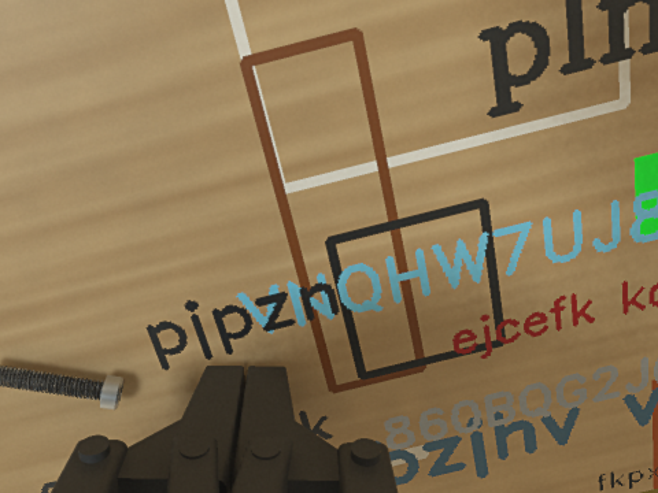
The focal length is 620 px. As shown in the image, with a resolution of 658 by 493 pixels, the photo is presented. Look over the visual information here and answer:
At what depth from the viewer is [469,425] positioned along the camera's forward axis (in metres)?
0.132

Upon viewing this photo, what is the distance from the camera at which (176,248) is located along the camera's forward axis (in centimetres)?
10.9

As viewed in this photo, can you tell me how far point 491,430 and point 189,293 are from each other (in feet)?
0.231

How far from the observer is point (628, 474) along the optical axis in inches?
5.60

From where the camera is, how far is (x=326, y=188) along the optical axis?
4.26 inches

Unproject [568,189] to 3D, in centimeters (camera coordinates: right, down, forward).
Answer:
(4.3, -1.0, 11.3)

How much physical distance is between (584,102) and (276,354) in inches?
2.83

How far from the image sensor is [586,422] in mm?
135

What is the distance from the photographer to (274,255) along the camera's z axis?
0.112m

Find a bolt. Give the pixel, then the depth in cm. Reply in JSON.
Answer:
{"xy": [58, 384], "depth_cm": 11.2}

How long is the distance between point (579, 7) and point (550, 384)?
0.241 feet

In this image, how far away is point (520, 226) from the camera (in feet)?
0.378

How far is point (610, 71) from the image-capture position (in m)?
0.106

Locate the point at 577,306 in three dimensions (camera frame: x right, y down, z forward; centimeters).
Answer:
(4.9, 1.2, 12.3)

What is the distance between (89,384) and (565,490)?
0.350ft
